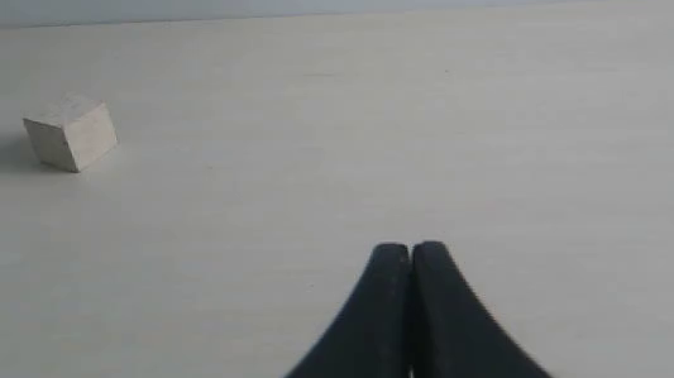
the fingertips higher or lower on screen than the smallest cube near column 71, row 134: lower
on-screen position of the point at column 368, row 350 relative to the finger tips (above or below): below
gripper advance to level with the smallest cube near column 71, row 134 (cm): 31
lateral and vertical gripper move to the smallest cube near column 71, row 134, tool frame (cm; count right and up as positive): (-23, -9)
